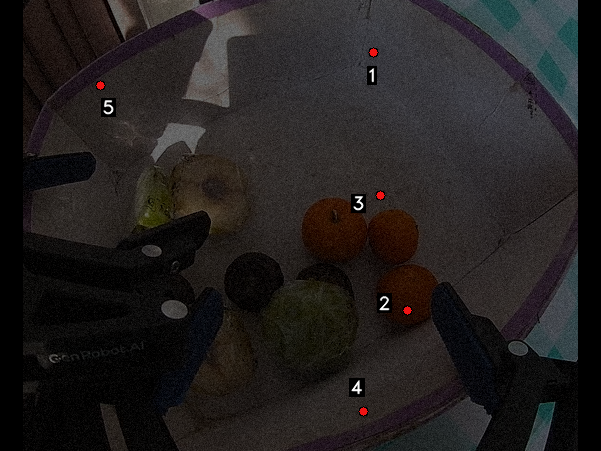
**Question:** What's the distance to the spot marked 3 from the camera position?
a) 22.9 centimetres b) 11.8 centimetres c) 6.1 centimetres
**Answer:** a

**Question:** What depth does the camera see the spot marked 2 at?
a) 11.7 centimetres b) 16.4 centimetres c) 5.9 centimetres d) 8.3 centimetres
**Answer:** b

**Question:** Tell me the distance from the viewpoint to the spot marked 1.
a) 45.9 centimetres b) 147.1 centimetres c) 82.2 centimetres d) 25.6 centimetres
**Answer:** d

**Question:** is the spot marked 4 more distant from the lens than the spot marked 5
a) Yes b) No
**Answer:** b

